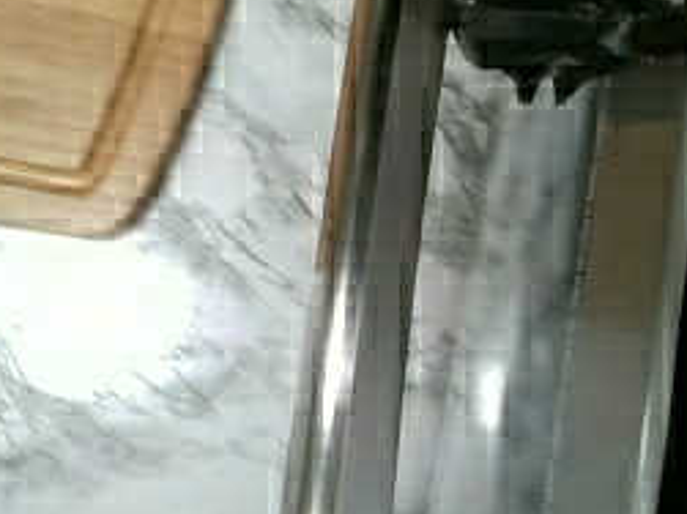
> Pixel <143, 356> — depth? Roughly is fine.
~34 cm
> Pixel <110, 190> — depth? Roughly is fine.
~32 cm
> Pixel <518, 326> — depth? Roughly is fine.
~31 cm
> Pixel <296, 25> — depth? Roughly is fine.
~35 cm
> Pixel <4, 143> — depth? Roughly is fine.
~32 cm
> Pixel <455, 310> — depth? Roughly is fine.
~36 cm
